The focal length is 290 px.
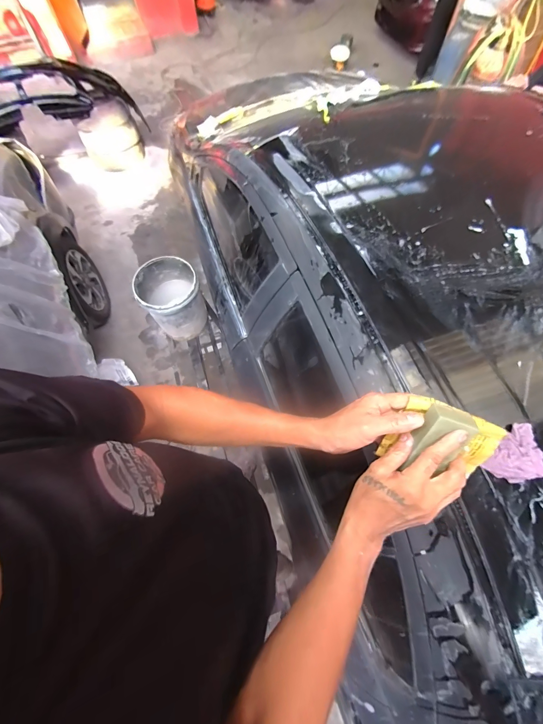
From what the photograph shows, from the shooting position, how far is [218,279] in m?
1.302

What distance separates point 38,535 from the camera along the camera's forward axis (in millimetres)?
179

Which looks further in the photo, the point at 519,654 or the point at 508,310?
the point at 508,310

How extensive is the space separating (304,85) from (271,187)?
4.546ft

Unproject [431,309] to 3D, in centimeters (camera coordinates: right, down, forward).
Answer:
(35.2, -11.7, 65.0)

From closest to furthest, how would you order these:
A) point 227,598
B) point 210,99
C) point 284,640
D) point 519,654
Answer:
point 227,598, point 284,640, point 519,654, point 210,99

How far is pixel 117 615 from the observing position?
0.188 meters

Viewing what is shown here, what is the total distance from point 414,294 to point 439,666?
2.375 ft

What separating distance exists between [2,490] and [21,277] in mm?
1586

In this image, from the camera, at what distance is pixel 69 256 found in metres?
1.942

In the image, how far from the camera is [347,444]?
1.213 ft

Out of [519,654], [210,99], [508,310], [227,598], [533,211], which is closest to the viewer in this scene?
[227,598]

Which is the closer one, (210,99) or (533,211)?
(533,211)

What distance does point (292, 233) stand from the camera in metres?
0.812

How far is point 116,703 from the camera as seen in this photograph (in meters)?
0.166

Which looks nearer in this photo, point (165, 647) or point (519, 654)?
point (165, 647)

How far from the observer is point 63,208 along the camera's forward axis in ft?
6.900

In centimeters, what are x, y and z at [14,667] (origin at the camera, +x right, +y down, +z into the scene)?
(-12.5, 14.9, 14.3)

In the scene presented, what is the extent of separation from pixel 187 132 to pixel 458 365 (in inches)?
91.74

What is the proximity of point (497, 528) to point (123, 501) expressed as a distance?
0.616 meters

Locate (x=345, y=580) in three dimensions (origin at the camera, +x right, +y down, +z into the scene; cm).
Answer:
(8.4, 24.7, 33.3)

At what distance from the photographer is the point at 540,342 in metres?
0.618

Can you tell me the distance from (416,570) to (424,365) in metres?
0.399
